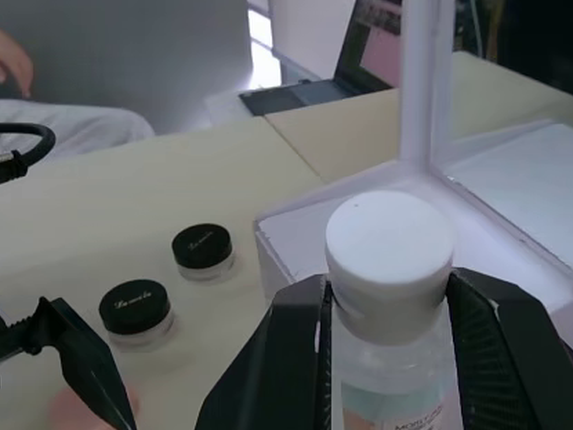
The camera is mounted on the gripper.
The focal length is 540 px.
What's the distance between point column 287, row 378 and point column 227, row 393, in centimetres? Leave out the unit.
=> 0.8
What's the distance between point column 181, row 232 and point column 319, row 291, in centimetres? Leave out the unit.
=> 43.4
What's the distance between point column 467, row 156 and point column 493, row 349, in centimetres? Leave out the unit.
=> 30.4
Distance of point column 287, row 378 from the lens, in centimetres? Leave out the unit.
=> 6.6
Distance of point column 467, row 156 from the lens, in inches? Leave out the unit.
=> 13.9
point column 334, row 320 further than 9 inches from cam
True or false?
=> false
